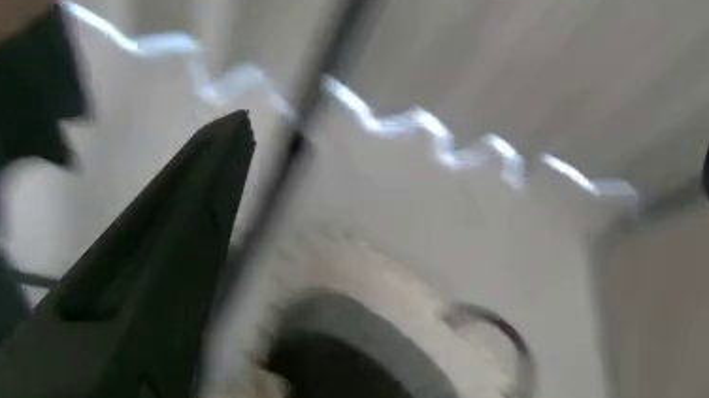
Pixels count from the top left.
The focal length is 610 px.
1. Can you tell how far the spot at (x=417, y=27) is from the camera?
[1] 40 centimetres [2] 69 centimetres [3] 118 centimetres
[3] 118 centimetres
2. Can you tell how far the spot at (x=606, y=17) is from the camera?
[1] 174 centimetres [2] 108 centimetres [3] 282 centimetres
[2] 108 centimetres
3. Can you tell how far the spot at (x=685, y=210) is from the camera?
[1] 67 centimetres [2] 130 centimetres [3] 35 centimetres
[2] 130 centimetres
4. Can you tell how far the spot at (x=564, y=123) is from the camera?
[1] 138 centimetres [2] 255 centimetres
[1] 138 centimetres
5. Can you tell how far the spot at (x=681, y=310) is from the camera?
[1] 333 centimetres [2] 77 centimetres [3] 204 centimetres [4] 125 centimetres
[4] 125 centimetres
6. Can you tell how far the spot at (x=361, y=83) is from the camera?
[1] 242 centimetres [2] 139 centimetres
[2] 139 centimetres
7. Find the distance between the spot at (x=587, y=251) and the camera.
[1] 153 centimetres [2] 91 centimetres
[1] 153 centimetres
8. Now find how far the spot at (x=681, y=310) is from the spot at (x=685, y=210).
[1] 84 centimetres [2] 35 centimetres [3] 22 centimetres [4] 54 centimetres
[3] 22 centimetres
